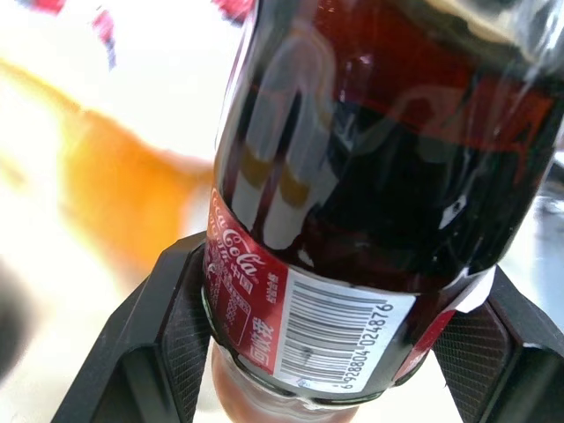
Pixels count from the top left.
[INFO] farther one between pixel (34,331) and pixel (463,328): Pixel (34,331).
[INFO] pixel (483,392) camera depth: 6 cm.
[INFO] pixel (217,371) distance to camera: 8 cm.
